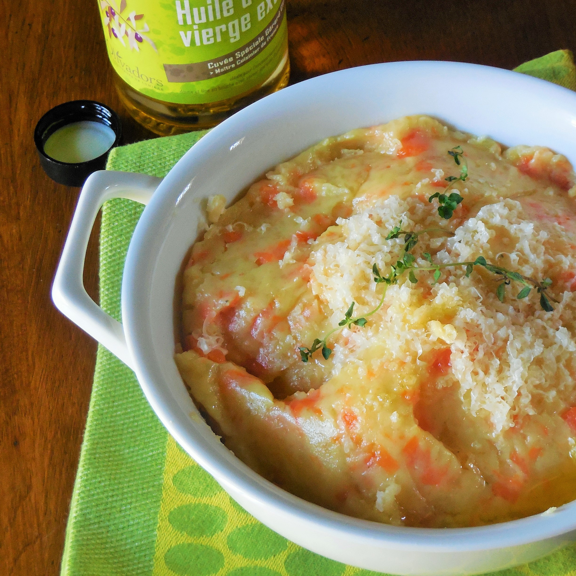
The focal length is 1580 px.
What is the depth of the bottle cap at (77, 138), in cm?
59.4
